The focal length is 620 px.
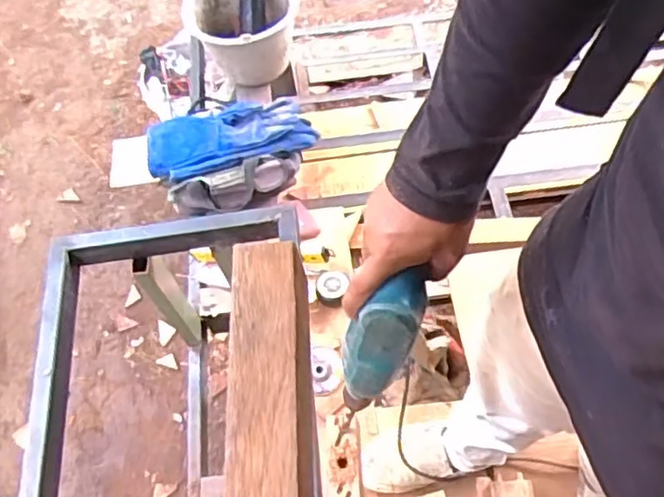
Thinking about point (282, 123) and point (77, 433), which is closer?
point (282, 123)

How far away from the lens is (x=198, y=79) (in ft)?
6.393

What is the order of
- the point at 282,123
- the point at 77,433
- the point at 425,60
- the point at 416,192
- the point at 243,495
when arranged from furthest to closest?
the point at 425,60 > the point at 77,433 > the point at 282,123 > the point at 416,192 > the point at 243,495

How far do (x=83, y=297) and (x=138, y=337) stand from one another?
0.853 feet

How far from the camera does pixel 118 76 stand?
250.8 cm

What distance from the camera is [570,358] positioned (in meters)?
0.484

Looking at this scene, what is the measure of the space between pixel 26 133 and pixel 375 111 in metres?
1.331

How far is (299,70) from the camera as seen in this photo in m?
2.391

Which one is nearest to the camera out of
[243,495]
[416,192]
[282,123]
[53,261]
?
[243,495]

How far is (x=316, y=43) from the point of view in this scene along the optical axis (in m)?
2.514

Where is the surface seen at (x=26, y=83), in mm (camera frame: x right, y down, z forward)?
(-1217, -657, 2478)

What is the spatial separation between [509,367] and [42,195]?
2.012 meters

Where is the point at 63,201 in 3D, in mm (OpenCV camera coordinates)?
(-957, -170, 2222)

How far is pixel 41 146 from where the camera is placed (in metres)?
2.325

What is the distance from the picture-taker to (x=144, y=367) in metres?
1.984

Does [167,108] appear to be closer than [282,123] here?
No

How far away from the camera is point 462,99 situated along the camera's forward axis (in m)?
0.436

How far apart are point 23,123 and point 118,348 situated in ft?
3.247

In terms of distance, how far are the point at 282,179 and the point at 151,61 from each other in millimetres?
917

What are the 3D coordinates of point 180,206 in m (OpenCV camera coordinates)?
(-0.354, -0.099, 1.454)

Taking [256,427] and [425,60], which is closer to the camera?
[256,427]

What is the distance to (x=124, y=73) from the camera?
8.249ft

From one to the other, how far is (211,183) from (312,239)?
264mm
